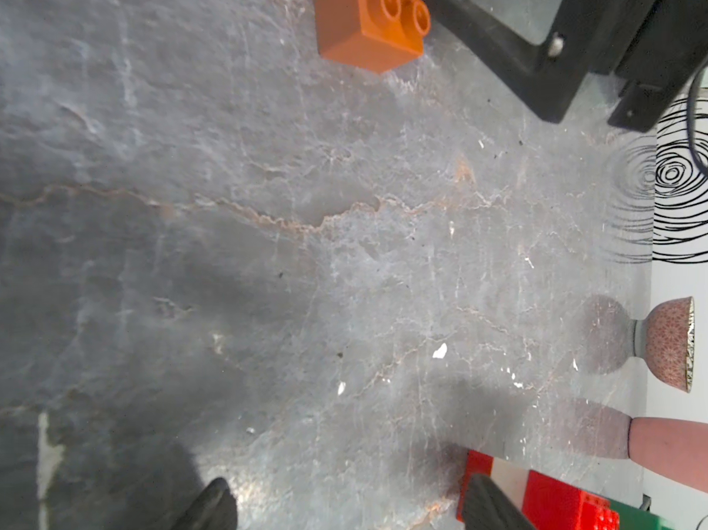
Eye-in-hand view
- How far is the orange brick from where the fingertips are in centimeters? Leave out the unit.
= 12.1
